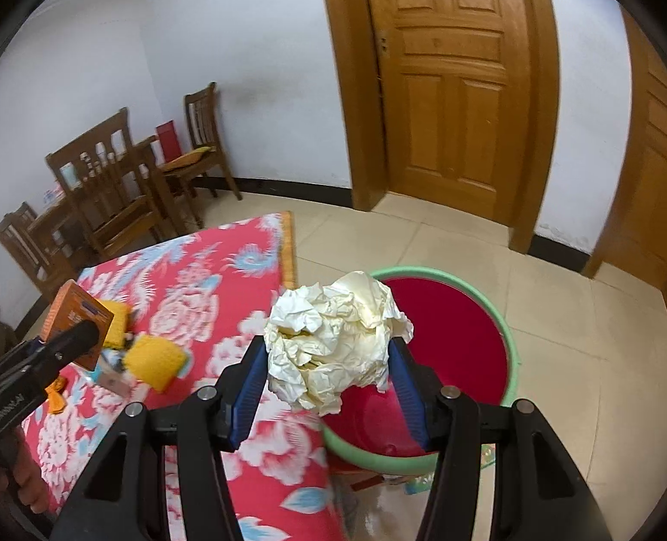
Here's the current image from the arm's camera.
What's the z-distance of point (502, 205) from the camera?
[A] 577 mm [B] 282 mm [C] 1181 mm [D] 2417 mm
[C]
Quick one: depth of point (323, 352)?
[A] 100 mm [B] 192 mm
[A]
Measure point (323, 352) to point (428, 428), straight line.
[A] 35 mm [B] 75 mm [C] 51 mm [D] 110 mm
[C]
Point (392, 262) is how far from the camera?
[A] 1906 mm [B] 686 mm [C] 1144 mm [D] 3178 mm
[C]
Which one is less deep in the scene, point (428, 428) or point (165, 159)?
[A] point (428, 428) [B] point (165, 159)
[A]
In this picture, how far from the camera is point (361, 118)?
[A] 1149 mm [B] 1974 mm [C] 669 mm
[A]
Let me know the depth of point (531, 275).
[A] 2049 mm [B] 949 mm [C] 4424 mm
[B]
